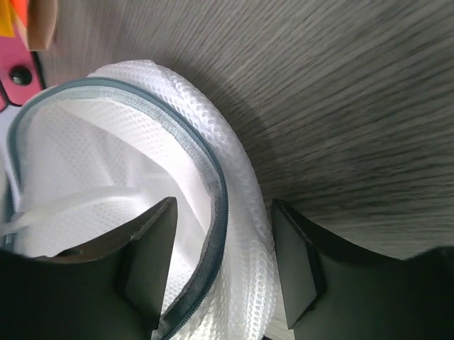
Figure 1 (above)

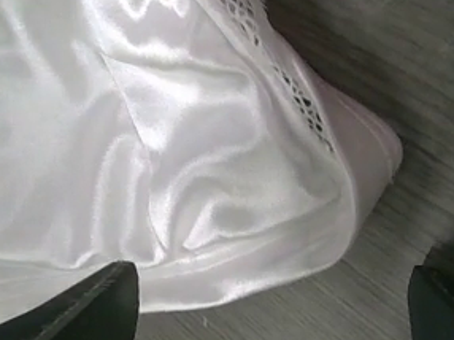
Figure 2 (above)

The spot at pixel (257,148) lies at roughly 14.5 cm from the camera.
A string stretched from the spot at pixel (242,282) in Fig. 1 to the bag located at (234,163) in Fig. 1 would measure 5.9 cm.
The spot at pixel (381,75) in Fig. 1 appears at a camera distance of 8.7 cm.
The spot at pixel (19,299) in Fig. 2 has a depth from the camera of 21.7 cm.
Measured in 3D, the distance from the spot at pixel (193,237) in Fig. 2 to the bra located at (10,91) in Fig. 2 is 7.2 cm.
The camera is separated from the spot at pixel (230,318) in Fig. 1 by 13.8 cm.
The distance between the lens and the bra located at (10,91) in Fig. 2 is 18.8 cm.
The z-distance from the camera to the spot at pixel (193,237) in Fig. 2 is 16.4 cm.
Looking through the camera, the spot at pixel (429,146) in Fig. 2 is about 13.6 cm away.
